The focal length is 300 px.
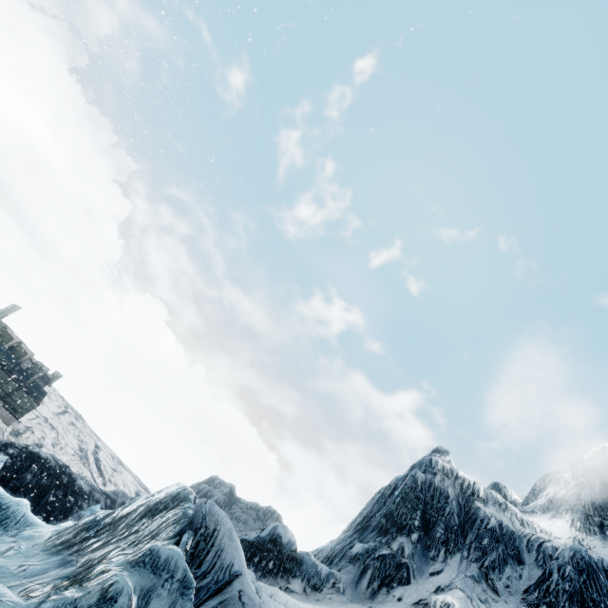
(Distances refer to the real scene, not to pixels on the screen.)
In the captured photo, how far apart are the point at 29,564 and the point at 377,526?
18.7m

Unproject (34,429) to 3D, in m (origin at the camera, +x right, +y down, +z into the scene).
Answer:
(-29.13, 13.61, 32.88)

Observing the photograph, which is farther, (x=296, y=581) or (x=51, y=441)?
(x=51, y=441)

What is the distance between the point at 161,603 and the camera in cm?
378

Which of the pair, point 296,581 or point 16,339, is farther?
point 16,339

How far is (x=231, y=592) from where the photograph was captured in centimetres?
430

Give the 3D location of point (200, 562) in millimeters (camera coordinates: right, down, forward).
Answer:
(-1674, 4205, 4938)

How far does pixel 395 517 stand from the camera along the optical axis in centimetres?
1823

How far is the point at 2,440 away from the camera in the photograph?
1770 cm

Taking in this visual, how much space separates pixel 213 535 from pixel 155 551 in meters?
1.49

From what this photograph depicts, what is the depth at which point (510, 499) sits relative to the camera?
30.9 metres

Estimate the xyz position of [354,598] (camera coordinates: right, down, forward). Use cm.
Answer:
(232, 1344, 1385)

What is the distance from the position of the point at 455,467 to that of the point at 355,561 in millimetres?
10871

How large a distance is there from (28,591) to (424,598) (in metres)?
15.5

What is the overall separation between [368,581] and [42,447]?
32.5 meters

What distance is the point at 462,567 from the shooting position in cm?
1548

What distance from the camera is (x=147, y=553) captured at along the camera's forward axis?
4.13 metres

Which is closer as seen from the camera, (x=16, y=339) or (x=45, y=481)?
(x=45, y=481)

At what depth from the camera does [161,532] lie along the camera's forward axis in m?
5.14

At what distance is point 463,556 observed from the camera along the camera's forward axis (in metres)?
16.1

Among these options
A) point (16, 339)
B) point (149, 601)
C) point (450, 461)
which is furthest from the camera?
point (16, 339)

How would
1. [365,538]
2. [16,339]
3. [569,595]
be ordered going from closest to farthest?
[569,595] < [365,538] < [16,339]

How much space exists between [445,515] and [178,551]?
19.4 metres
